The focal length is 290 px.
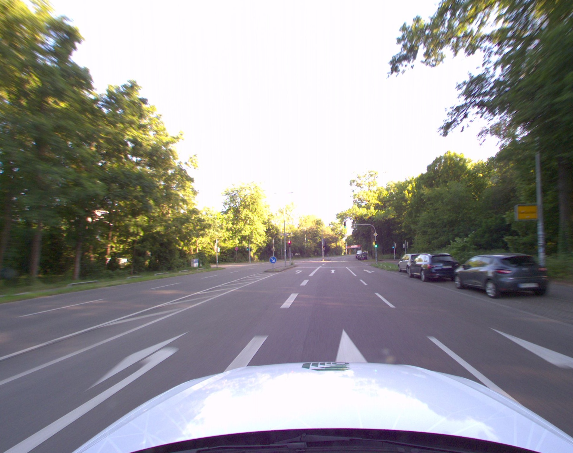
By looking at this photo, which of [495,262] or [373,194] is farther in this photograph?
[373,194]

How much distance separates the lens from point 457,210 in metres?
31.8

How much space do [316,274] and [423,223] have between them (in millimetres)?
16529

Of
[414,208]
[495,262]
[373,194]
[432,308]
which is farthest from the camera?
[373,194]

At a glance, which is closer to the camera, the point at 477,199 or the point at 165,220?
the point at 165,220

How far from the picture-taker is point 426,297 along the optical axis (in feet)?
30.3

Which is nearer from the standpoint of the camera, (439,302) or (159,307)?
(439,302)

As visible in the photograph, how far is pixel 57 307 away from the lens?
9.91 m

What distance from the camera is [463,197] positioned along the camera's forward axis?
90.4ft

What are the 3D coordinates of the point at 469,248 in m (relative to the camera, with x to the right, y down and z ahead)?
(13.32, 1.53, 19.55)

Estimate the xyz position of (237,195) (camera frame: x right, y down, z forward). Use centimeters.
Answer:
(-868, -544, 5510)

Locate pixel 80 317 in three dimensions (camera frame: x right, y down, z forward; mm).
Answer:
(-5172, 2319, 7888)

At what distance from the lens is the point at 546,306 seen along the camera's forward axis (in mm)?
6820

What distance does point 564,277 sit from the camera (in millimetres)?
10750

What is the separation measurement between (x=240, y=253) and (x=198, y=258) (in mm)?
17162

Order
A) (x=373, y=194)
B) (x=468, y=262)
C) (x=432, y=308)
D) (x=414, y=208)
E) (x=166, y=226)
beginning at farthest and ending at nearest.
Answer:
(x=373, y=194)
(x=414, y=208)
(x=166, y=226)
(x=468, y=262)
(x=432, y=308)

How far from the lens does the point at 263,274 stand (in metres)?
22.9

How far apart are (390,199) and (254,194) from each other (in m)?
25.8

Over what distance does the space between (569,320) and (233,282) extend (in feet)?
47.0

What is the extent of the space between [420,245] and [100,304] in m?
28.2

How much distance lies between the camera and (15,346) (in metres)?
5.49

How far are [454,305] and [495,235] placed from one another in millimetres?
14527

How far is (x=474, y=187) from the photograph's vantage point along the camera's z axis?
34.2 metres
